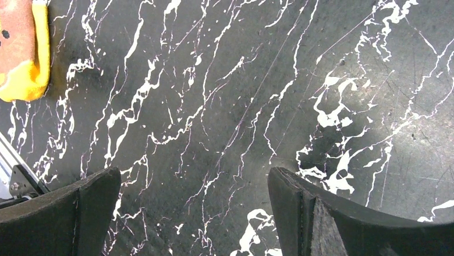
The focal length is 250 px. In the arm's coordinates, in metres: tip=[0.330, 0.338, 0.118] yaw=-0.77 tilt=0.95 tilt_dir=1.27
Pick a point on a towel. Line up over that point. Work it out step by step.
Towel: pixel (12, 49)
Going straight down, the gripper lands at: (253, 154)
Gap right in the image ≈ -0.348 m
Gap up in the image ≈ 0.138 m
Image right, in the arm's axes = (cos(yaw), sin(yaw)) = (cos(-0.77), sin(-0.77)) = (0.718, -0.696)
Image up, in the arm's axes = (-sin(yaw), cos(yaw)) = (0.696, 0.718)
Move = gap right * image right + gap up * image up = -0.348 * (0.718, -0.696) + 0.138 * (0.696, 0.718) = (-0.154, 0.341) m
Target = tip + move = (0.330, 0.338) + (-0.154, 0.341) = (0.176, 0.679) m
Length of the move = sqrt((-0.154)^2 + 0.341^2) = 0.374 m
Lined up to begin with (within 0.02 m)? 0.374 >= 0.02, so no
